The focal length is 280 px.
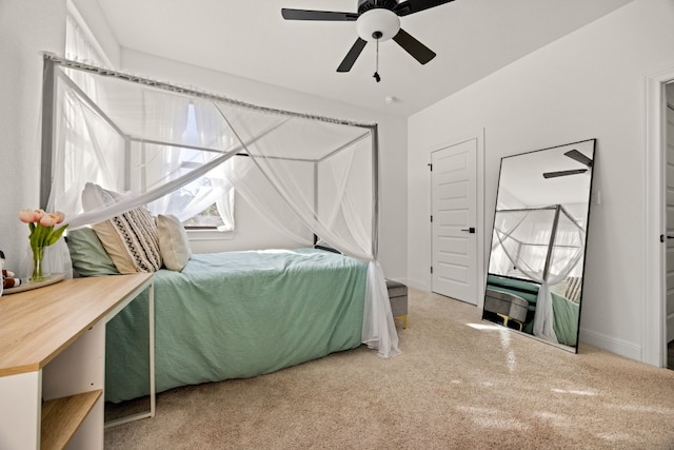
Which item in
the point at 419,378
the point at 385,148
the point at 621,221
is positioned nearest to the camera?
the point at 419,378

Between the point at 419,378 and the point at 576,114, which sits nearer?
the point at 419,378

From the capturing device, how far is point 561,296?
243 cm

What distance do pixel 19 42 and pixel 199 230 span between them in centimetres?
215

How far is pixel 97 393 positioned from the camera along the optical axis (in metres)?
0.97

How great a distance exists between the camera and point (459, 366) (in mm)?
2012

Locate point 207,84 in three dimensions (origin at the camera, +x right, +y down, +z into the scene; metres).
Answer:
(-1.48, -1.61, 3.26)

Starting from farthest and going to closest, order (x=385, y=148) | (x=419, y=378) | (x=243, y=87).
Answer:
(x=385, y=148) → (x=243, y=87) → (x=419, y=378)

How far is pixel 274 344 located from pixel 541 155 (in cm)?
294

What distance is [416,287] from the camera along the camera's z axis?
432cm

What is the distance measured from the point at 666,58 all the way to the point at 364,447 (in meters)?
3.21

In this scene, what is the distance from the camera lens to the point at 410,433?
4.51 feet

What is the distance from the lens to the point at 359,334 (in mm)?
2215

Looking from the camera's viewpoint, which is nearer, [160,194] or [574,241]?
[160,194]

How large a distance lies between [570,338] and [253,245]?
3.27 metres

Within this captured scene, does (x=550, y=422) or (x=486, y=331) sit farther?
(x=486, y=331)

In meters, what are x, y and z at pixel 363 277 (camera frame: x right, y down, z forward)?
(0.21, 0.42, 2.24)

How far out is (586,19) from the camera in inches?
93.9

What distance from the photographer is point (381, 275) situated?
7.34ft

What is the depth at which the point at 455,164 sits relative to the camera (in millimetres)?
3715

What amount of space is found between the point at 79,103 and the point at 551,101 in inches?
145

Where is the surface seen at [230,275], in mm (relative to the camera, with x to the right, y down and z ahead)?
(-684, 324, 1812)

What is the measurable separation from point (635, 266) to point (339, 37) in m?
3.09
